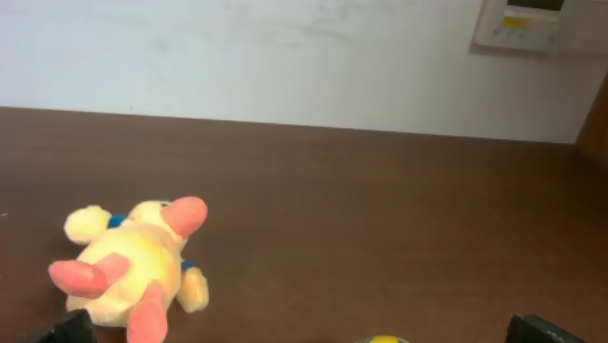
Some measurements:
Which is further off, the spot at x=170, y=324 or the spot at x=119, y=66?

The spot at x=119, y=66

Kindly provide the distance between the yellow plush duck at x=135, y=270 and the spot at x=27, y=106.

About 17.1 inches

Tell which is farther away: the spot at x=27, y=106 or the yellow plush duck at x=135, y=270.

The spot at x=27, y=106

